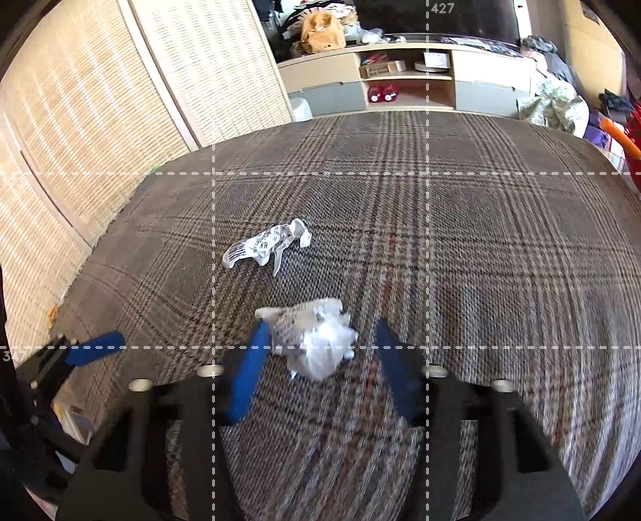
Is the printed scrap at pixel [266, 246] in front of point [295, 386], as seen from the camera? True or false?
false

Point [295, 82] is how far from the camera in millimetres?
1123 mm

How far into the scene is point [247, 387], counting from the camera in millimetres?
84 mm

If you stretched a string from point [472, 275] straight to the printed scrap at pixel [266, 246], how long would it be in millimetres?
142 mm

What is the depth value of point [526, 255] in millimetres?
132 mm

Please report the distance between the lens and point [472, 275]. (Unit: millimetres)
138 mm

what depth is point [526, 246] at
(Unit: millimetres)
135 mm

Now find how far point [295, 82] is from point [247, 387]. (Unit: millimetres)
1501 mm

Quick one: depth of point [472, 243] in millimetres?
151 mm

